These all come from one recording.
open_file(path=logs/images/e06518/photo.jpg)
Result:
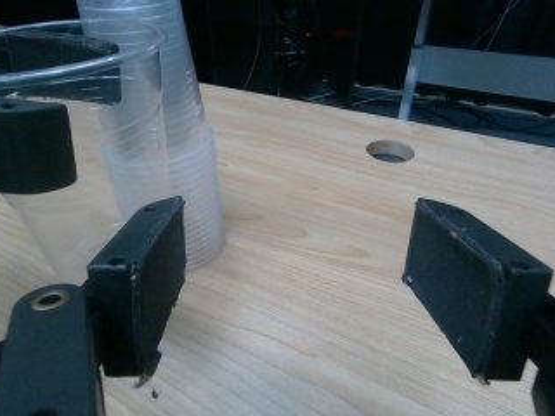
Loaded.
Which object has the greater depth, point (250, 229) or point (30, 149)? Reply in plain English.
The more distant is point (250, 229).
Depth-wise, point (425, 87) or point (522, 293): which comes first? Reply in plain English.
That would be point (522, 293).
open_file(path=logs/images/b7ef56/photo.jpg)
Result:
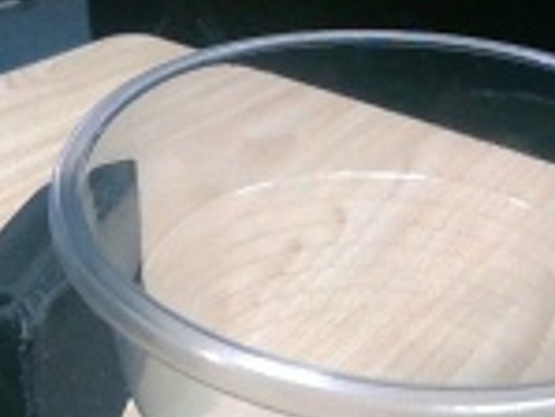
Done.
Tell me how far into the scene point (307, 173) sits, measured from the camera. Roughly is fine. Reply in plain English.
11 centimetres.
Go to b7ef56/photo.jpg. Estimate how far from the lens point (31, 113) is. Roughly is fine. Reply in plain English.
I'd estimate 46 centimetres.
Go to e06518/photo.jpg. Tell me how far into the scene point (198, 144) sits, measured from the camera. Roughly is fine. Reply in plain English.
Roughly 22 centimetres from the viewpoint.
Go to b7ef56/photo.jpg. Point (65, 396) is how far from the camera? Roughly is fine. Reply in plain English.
8 centimetres from the camera.
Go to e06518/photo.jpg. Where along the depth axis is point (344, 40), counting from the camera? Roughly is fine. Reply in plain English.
Point (344, 40) sits about 202 centimetres away.
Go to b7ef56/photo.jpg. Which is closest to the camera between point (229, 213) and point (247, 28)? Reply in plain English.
Point (229, 213) is in front.
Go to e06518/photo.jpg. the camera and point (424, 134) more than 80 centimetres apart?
Nope.
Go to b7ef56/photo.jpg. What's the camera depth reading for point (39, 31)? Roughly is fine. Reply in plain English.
Maybe 227 centimetres.
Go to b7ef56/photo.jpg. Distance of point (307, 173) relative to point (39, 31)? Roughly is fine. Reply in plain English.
Around 232 centimetres.
